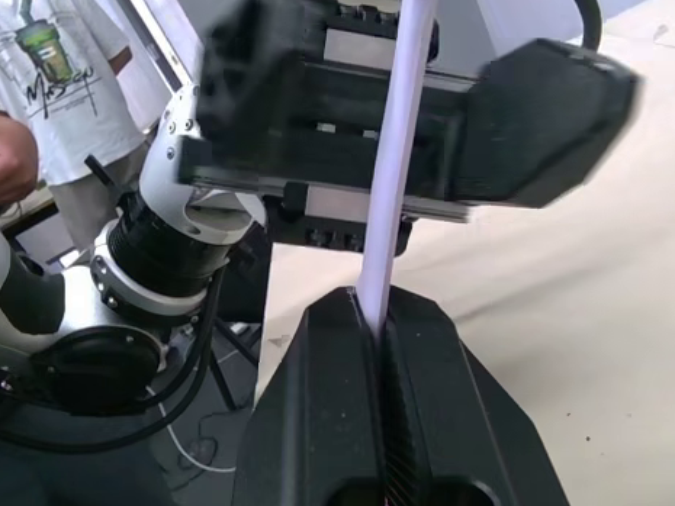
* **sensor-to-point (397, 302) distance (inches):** 3.2
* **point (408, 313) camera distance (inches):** 3.1
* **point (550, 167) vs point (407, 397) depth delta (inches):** 1.3
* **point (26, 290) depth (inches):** 11.1
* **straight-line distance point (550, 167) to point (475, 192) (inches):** 1.0
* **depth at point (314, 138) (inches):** 5.2
